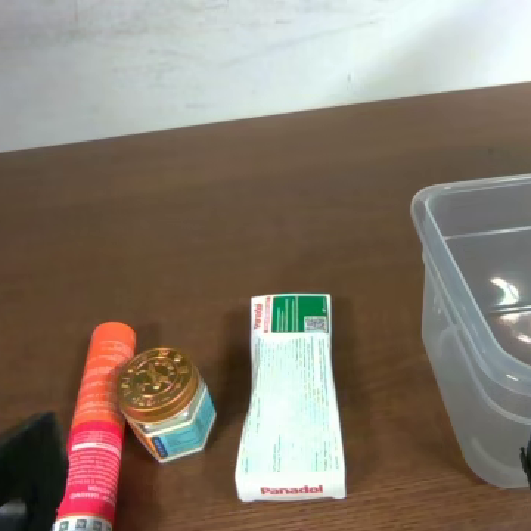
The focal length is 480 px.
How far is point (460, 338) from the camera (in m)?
0.21
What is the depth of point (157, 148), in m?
0.55
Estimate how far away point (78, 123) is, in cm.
57.3
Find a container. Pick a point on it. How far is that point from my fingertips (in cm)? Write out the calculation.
Where the fingertips would meet: at (296, 436), depth ≈ 9.5 cm
Container: at (167, 404), depth ≈ 23.0 cm
Ahead = object depth − fingertip depth = 23.0 − 9.5 = 13.5 cm
Right of the fingertips ≈ -6.4 cm
Down from the fingertips ≈ 3.3 cm
Straight-line distance = √(ahead² + right² + down²) = √(13.5² + (-6.4)² + 3.3²) = 15.3 cm
